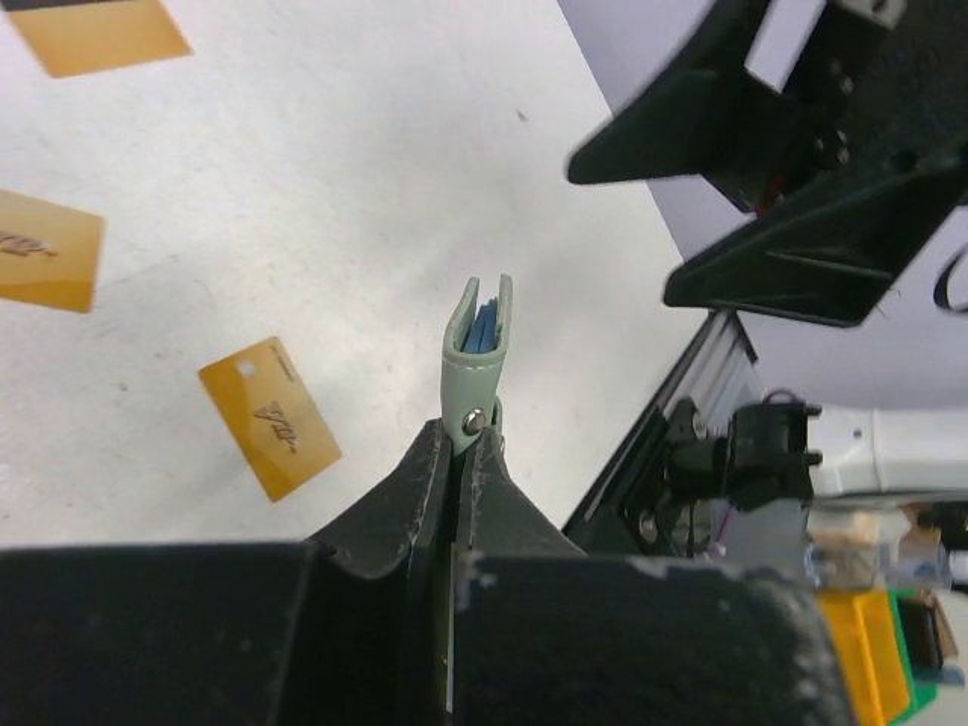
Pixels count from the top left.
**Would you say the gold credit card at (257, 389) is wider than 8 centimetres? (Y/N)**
N

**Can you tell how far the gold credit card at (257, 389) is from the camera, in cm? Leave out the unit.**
34.2

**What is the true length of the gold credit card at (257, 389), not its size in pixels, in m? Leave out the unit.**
0.084

